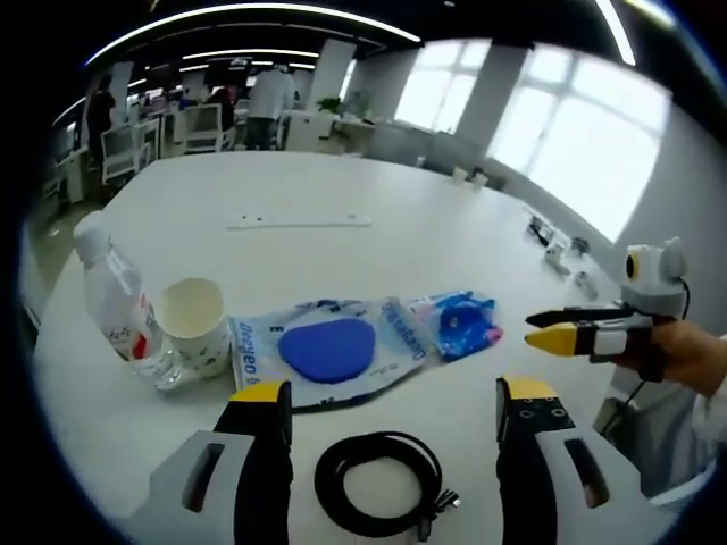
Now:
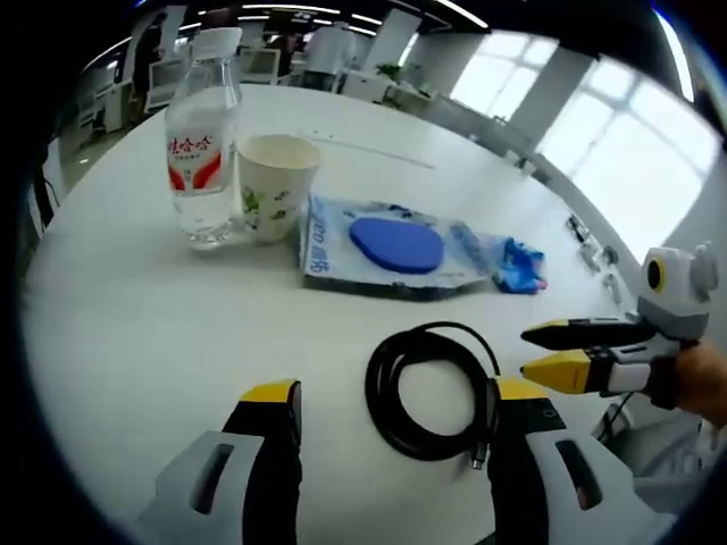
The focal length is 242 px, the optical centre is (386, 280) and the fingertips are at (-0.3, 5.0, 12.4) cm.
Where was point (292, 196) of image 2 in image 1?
[212, 348]
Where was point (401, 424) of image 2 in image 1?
[349, 515]
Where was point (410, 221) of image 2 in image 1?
[339, 317]
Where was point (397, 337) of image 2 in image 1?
[337, 445]
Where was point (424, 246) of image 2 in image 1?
[354, 345]
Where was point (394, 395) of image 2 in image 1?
[341, 494]
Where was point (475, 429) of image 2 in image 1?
[420, 509]
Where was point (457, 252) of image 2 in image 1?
[390, 339]
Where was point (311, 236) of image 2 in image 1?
[243, 370]
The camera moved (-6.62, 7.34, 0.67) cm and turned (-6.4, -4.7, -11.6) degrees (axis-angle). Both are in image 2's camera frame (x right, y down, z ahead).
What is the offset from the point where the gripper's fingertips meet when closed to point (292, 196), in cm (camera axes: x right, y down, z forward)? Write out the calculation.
Match in image 1: (212, 348)
Lens distortion: too large to triangulate
Depth by eye ~ 16.7 cm
Right of the camera ~ -7.2 cm
Down from the camera ~ -6.4 cm
From the fingertips = (right, down, depth) - fingertips = (-7.2, -6.4, 16.7) - (-0.3, 5.0, 12.4) = (-6.9, -11.4, 4.3) cm
Between the fingers? no
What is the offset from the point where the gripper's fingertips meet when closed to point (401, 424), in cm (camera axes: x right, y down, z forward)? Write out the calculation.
Match in image 1: (349, 515)
Lens distortion: too large to triangulate
Depth by eye ~ 14.0 cm
Right of the camera ~ 1.0 cm
Down from the camera ~ 9.5 cm
From the fingertips = (right, down, depth) - fingertips = (1.0, 9.5, 14.0) - (-0.3, 5.0, 12.4) = (1.3, 4.5, 1.6) cm
Between the fingers? no
